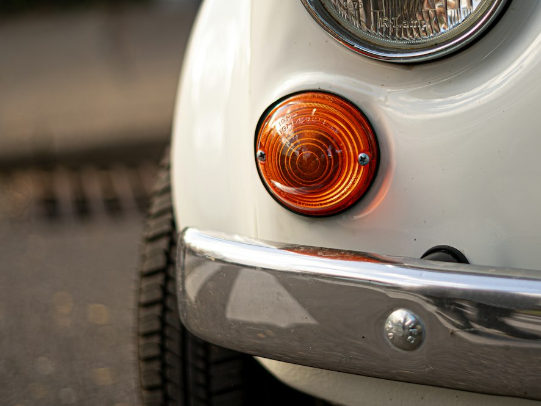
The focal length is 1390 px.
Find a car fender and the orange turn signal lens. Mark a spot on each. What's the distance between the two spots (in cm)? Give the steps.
Car fender: pixel (218, 107), depth ≈ 110.9 cm
Orange turn signal lens: pixel (315, 153), depth ≈ 99.5 cm
Gap across the image ≈ 8.4 cm
Depth gap = 110.9 − 99.5 = 11.4 cm
Total distance = √(gap across the image² + depth gap²) = √(8.4² + 11.4²) = 14.2 cm
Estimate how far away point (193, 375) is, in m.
1.143
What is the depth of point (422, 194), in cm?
98.5
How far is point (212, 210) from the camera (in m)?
1.089
